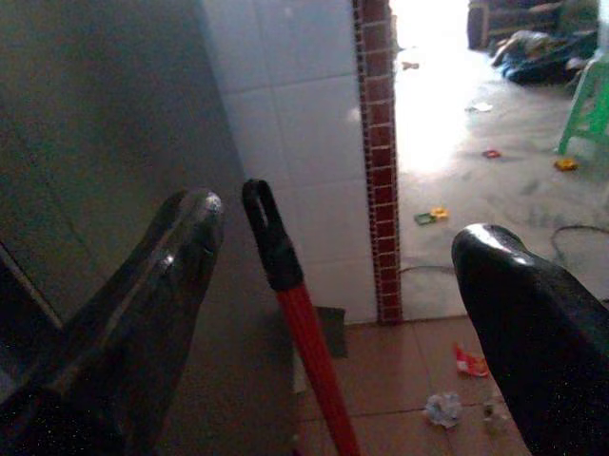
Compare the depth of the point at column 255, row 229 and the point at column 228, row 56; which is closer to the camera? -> the point at column 255, row 229
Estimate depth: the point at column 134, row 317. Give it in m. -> 0.063 m
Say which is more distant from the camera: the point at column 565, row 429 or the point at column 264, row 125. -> the point at column 264, row 125
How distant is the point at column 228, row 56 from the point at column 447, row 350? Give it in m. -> 0.906 m
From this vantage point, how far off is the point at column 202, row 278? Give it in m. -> 0.087 m
